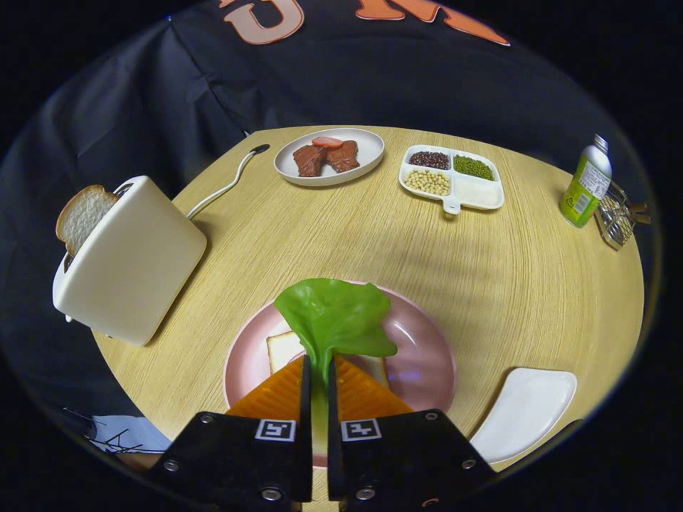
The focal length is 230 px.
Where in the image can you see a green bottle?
(585, 183)

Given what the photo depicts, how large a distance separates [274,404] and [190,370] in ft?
0.713

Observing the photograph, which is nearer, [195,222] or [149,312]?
[149,312]

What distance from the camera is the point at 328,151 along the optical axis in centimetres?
39.6

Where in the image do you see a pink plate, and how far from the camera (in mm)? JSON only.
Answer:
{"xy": [420, 355], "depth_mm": 176}

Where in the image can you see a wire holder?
(616, 217)

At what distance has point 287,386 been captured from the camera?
9.8cm

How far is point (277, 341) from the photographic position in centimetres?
19.2

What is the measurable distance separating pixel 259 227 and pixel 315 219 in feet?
0.292

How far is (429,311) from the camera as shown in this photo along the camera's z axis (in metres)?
0.216

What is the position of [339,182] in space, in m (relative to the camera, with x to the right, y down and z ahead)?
(-0.001, -0.131, 0.345)

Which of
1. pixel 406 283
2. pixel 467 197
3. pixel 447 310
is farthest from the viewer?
pixel 467 197

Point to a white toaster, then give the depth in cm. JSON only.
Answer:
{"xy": [132, 259], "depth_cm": 19.1}

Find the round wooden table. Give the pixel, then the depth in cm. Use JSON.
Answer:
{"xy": [499, 284], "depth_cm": 21.6}

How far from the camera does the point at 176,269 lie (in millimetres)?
260

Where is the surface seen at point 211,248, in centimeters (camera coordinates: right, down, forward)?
(-20.3, -1.5, 32.7)

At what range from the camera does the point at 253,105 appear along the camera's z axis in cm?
71.2

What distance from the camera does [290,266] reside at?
281 mm

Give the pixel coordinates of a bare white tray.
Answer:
[523,412]

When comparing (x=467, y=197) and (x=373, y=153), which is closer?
(x=467, y=197)

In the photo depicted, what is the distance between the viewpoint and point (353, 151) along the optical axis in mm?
389

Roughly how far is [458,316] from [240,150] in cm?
66.9

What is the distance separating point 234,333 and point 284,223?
18.7cm
